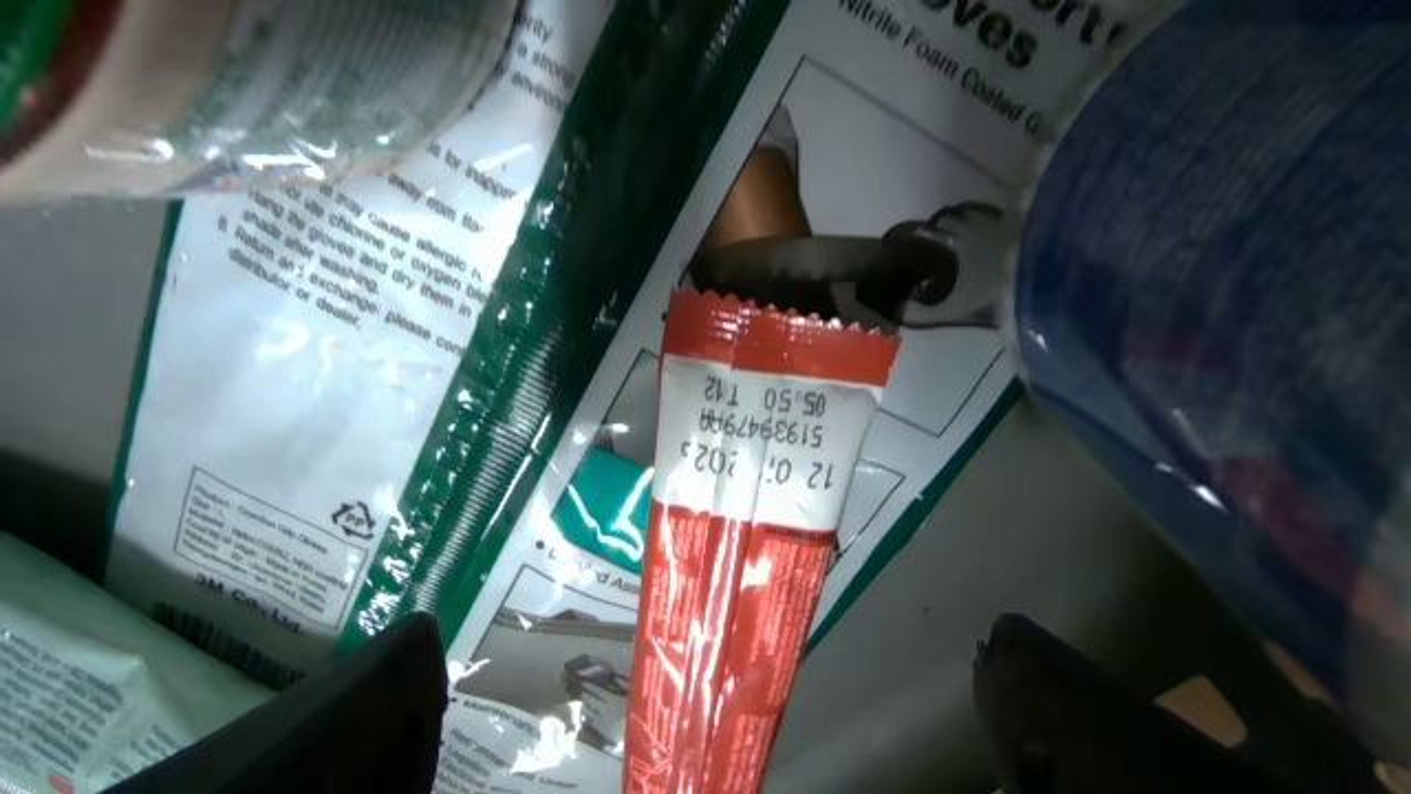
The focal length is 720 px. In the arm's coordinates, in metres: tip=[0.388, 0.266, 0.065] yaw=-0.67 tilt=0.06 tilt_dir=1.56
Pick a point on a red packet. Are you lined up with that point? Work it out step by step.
Red packet: pixel (772, 373)
Where the gripper would land: (710, 540)
Error right in the picture ~ 0.009 m
Error up in the picture ~ 0.030 m
Picture right, in the arm's axes = (cos(yaw), sin(yaw)) = (cos(-0.67), sin(-0.67)) = (0.784, -0.621)
Picture up, in the arm's axes = (-sin(yaw), cos(yaw)) = (0.621, 0.784)
Move = error right * picture right + error up * picture up = 0.009 * (0.784, -0.621) + 0.030 * (0.621, 0.784) = (0.026, 0.018) m
New position = tip + move = (0.388, 0.266) + (0.026, 0.018) = (0.414, 0.284) m
Length of the move = sqrt(0.026**2 + 0.018**2) = 0.032 m
Lined up (within 0.02 m)? 0.032 >= 0.02, so no
